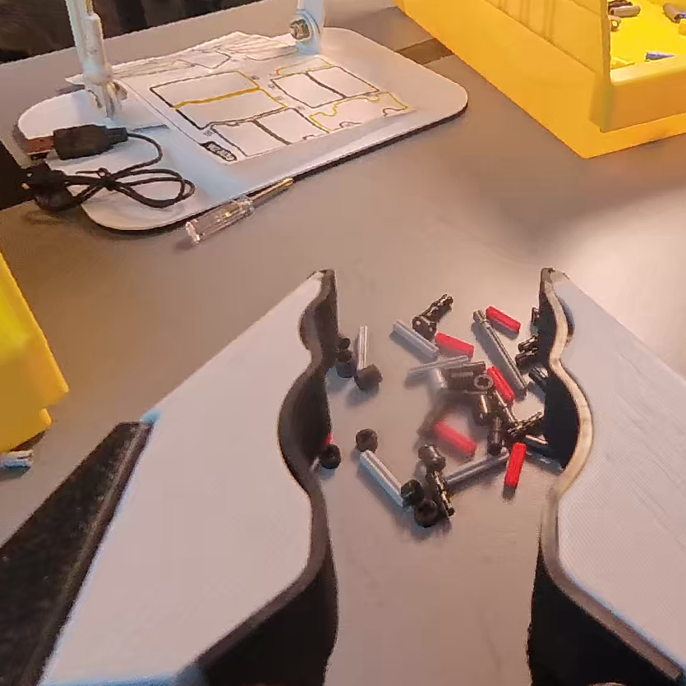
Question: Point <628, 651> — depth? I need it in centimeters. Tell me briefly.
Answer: Point <628, 651> appears at a camera distance of 6.2 cm.

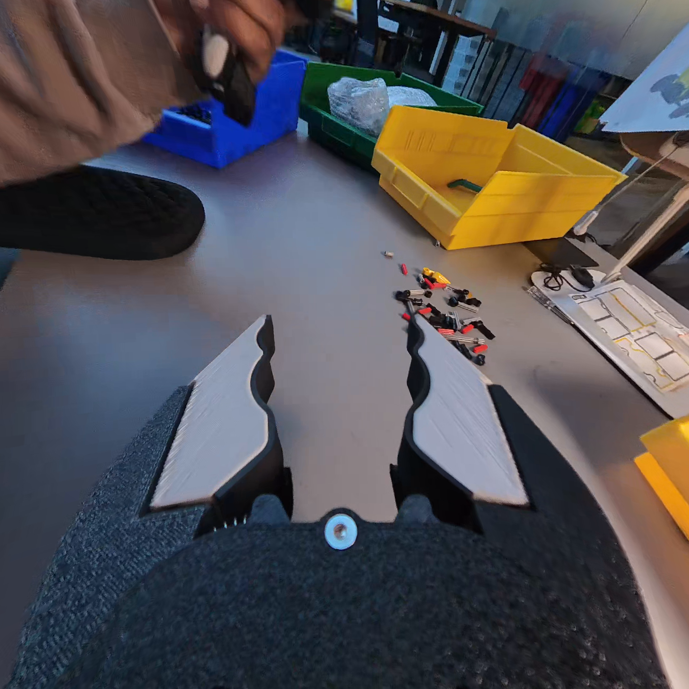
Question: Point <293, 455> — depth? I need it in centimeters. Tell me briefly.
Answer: Point <293, 455> appears at a camera distance of 17.7 cm.

